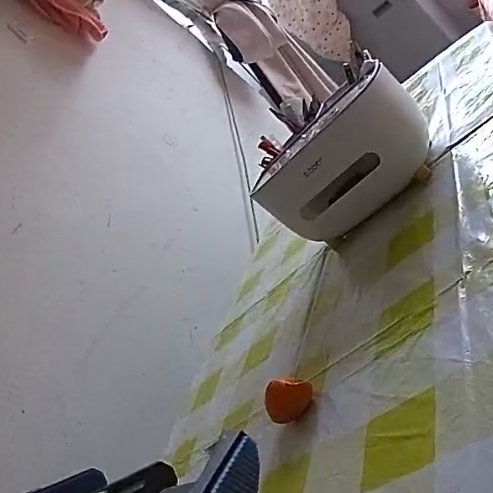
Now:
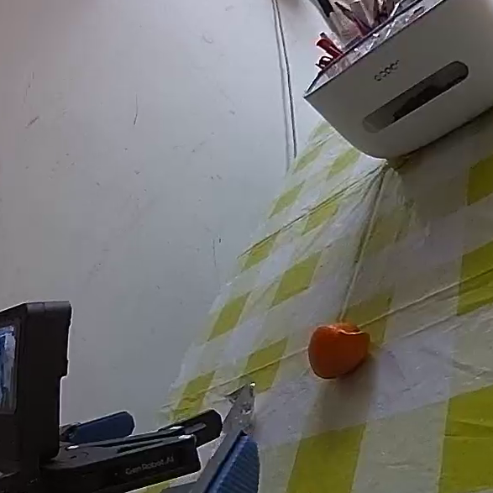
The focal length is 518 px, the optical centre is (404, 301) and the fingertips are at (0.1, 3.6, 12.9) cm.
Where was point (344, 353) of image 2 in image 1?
[292, 400]
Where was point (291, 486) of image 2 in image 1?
out of view
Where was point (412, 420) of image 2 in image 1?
[343, 442]
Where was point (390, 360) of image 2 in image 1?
[327, 402]
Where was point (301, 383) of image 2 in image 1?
[265, 432]
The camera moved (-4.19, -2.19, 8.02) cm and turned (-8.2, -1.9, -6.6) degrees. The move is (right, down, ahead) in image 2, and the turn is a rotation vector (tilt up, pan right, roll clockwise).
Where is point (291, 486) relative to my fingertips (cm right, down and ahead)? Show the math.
In image 1: out of view, so can't triangulate
Depth ≈ 29.4 cm
Right of the camera ≈ -6.9 cm
Down from the camera ≈ 11.2 cm
Offset = (right, down, depth) − fingertips = (-6.9, 11.2, 29.4) − (0.1, 3.6, 12.9) = (-7.0, 7.6, 16.5) cm
Between the fingers? no
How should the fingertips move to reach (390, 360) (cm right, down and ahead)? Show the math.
In image 1: (327, 402)
Lens distortion: small
Corrected for the turn = (327, 402) rotated by (8.2, 1.9, 6.6) degrees = (339, 318)
Shift in x = 339 − 390 = -51 px
Pixels from centre = 339 − 404 = -65 px
Depth = (focal length × move right − pixels from centre × move ahead) / shift = (518 × (-4.19) − (-65) × 8.02) / (-51) = (-2170.42 − (-521.3)) / (-51) = -1649.12 / (-51) = 32.3 cm
Right of the camera = (x − centre x) × depth / focal length = (390 − 404) × 32.3 / 518 = -0.9 cm
Down from the camera = (y − centre y) × depth / focal length = (360 − 301) × 32.3 / 518 = 3.7 cm
Offset = (right, down, depth) − fingertips = (-0.9, 3.7, 32.3) − (0.1, 3.6, 12.9) = (-1.0, 0.1, 19.4) cm
Between the fingers? no
